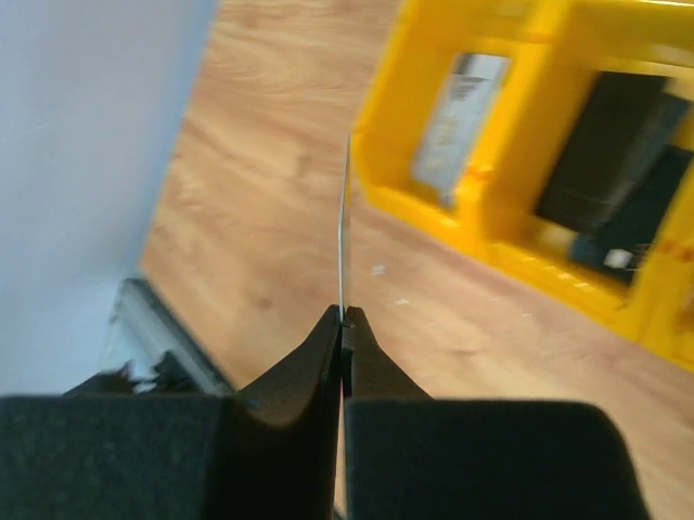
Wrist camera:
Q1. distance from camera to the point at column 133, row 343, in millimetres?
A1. Looks like 783 mm.

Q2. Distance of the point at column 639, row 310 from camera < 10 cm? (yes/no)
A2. No.

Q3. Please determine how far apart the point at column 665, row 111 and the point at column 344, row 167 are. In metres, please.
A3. Roughly 0.290 m.

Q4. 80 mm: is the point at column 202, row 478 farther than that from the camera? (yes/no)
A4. No.

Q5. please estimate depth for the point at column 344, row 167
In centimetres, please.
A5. Looks like 48.8 cm.

